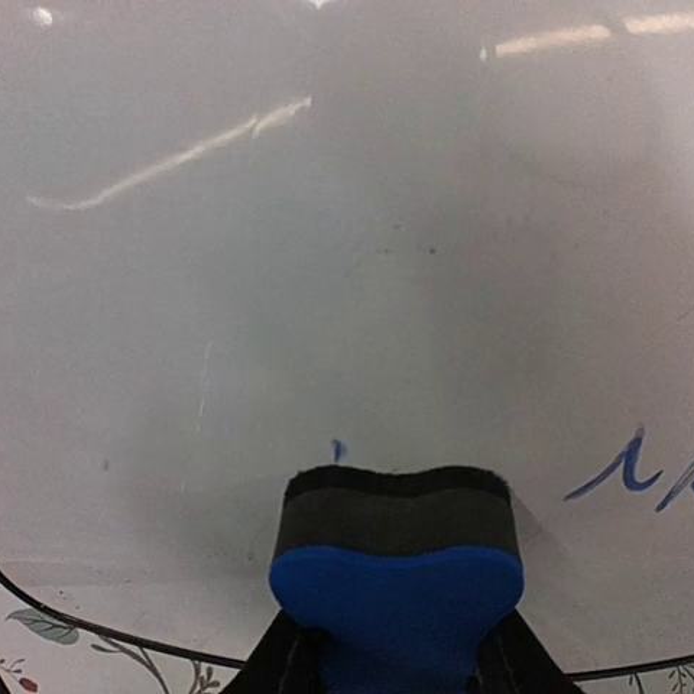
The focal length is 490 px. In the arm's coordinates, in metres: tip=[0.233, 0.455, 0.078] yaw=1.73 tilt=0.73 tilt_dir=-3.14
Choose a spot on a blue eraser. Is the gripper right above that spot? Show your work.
Blue eraser: pixel (395, 571)
Where the gripper would land: (396, 596)
Offset right in the picture ~ -0.005 m
Offset up in the picture ~ 0.011 m
Picture right, in the arm's axes = (cos(yaw), sin(yaw)) = (cos(1.73), sin(1.73)) = (-0.159, 0.987)
Picture up, in the arm's axes = (-sin(yaw), cos(yaw)) = (-0.987, -0.159)
Move = offset right * picture right + offset up * picture up = -0.005 * (-0.159, 0.987) + 0.011 * (-0.987, -0.159) = (-0.010, -0.007) m
Target = tip + move = (0.233, 0.455) + (-0.010, -0.007) = (0.223, 0.448) m
Distance to move = sqrt((-0.010)**2 + (-0.007)**2) = 0.012 m
Lined up (within 0.02 m)? 0.012 < 0.02, so yes
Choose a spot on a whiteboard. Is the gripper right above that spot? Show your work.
Whiteboard: pixel (360, 246)
Where the gripper would land: (396, 596)
Offset right in the picture ~ -0.011 m
Offset up in the picture ~ 0.054 m
Picture right, in the arm's axes = (cos(yaw), sin(yaw)) = (cos(1.73), sin(1.73)) = (-0.159, 0.987)
Picture up, in the arm's axes = (-sin(yaw), cos(yaw)) = (-0.987, -0.159)
Move = offset right * picture right + offset up * picture up = -0.011 * (-0.159, 0.987) + 0.054 * (-0.987, -0.159) = (-0.052, -0.019) m
Target = tip + move = (0.233, 0.455) + (-0.052, -0.019) = (0.181, 0.436) m
Distance to move = sqrt((-0.052)**2 + (-0.019)**2) = 0.055 m
Lined up (within 0.02 m)? 0.055 >= 0.02, so no
